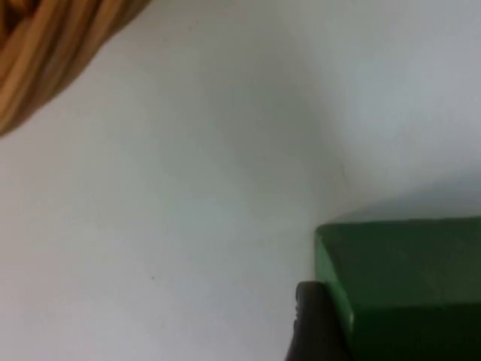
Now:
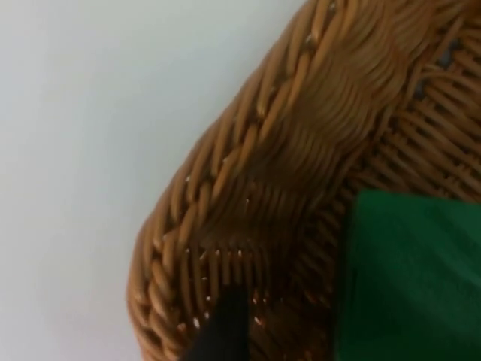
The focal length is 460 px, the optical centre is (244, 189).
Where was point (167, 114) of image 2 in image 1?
out of view
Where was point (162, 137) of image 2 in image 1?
out of view
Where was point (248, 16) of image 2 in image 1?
out of view
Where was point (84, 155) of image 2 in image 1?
out of view
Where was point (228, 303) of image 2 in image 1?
on the gripper
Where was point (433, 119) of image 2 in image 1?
out of view
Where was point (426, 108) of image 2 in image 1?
out of view
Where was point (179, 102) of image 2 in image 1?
out of view
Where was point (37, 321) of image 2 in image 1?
out of view
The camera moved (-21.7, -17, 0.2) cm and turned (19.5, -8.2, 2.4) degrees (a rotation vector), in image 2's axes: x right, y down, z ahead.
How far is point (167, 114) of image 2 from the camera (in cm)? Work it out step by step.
In image 1: out of view, so can't triangulate
Depth ≈ 19.7 cm
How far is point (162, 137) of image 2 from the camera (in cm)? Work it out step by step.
In image 1: out of view, so can't triangulate
Depth ≈ 19.7 cm
